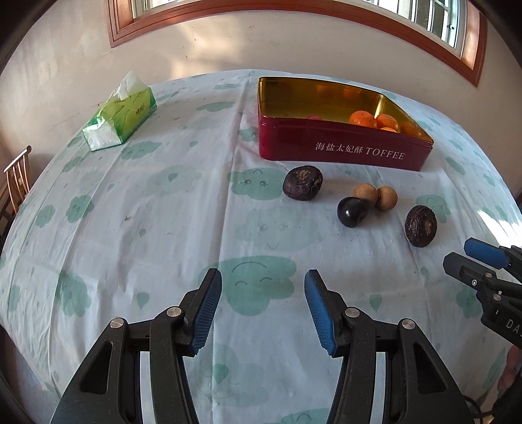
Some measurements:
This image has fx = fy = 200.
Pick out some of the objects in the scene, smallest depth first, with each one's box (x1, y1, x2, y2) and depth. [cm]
- dark brown dried fruit: [405, 205, 437, 247], 13.6 cm
- shiny black round fruit: [337, 197, 368, 228], 15.0 cm
- brown longan fruit: [375, 186, 398, 211], 15.7 cm
- brown longan fruit: [352, 183, 378, 206], 15.8 cm
- dark brown dried fruit: [283, 166, 323, 201], 16.4 cm
- red rectangular tin box: [258, 77, 433, 171], 17.3 cm
- orange tangerine: [348, 111, 377, 128], 22.9 cm
- green tissue pack: [82, 72, 157, 151], 24.2 cm
- orange tangerine: [376, 114, 399, 132], 24.3 cm

